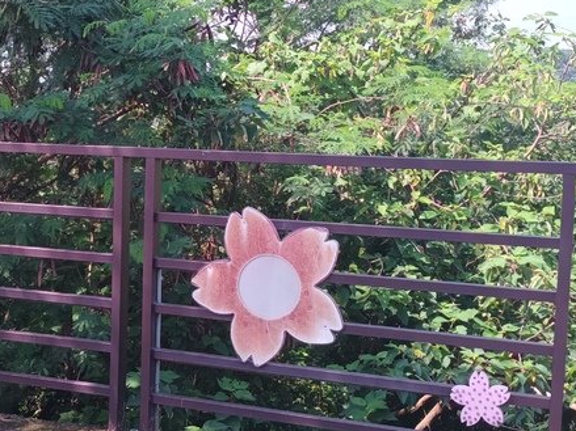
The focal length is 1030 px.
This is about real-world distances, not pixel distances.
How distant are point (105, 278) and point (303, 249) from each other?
2066 millimetres

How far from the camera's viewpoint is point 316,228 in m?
4.72

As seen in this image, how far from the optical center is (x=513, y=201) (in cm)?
693

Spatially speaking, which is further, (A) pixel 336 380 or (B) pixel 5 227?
(B) pixel 5 227

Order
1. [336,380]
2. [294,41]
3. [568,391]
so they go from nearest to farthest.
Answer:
[336,380] → [568,391] → [294,41]

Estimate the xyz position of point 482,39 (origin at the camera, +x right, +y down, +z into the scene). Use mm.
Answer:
(1803, -1655, 10013)

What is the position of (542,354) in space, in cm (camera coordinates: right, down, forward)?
(104, 58, 446)

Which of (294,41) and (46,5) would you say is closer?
(46,5)

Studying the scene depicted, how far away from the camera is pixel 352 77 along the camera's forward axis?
7.46m

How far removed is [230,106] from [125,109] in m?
0.68

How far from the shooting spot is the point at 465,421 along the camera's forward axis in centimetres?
463

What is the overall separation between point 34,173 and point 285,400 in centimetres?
215

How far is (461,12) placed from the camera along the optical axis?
32.1ft

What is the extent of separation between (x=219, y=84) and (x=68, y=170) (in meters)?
1.11

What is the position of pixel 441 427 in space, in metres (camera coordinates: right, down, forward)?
(0.97, 1.37, 6.83)

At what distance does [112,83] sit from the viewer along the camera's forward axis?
20.0ft

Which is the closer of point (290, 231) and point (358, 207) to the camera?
point (290, 231)

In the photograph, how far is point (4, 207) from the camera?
524cm

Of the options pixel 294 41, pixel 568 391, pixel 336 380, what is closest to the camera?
pixel 336 380

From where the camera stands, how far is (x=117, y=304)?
5086mm

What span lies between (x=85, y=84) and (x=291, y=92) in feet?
4.76

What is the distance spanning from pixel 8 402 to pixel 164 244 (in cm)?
167

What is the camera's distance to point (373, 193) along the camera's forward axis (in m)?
6.75
